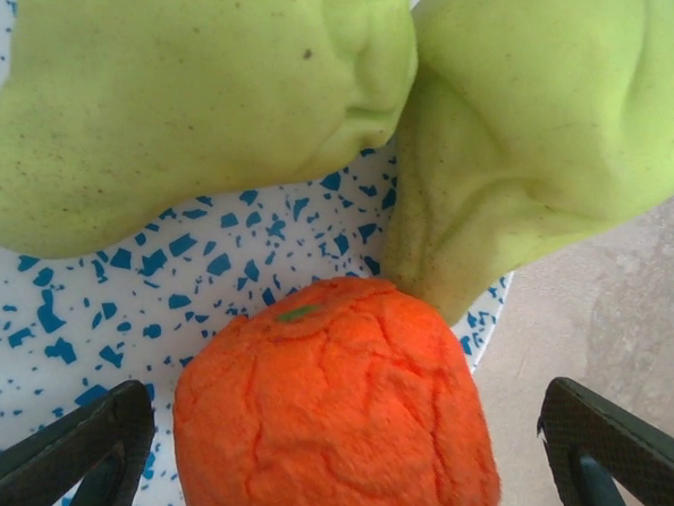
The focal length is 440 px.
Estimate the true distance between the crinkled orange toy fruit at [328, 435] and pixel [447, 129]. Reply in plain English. Around 2.4 inches, point to point.
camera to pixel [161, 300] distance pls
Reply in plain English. It's 4.1 inches away.
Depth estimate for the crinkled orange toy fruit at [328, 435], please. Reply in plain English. Depth: 2.4 inches.
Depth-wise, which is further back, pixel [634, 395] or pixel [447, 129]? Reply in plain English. Pixel [634, 395] is farther.
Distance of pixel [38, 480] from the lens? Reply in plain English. I'd say 2.6 inches.
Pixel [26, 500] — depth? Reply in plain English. 2.5 inches or so.
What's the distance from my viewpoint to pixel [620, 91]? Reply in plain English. Somewhere near 2.9 inches.
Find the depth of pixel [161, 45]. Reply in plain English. 1.9 inches.
